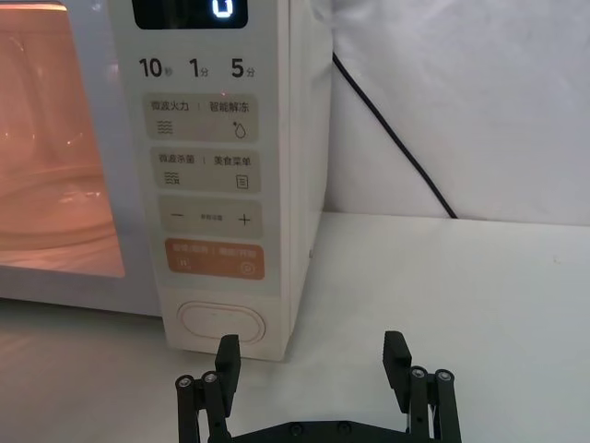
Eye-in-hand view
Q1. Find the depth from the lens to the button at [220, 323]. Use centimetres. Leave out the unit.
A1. 23.0

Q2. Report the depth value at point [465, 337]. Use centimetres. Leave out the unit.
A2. 28.1

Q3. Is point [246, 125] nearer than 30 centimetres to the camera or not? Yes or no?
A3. Yes.

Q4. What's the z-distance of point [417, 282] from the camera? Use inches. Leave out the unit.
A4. 13.7

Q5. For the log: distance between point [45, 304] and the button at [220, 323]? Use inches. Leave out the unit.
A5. 7.3

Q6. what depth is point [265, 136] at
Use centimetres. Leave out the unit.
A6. 17.5

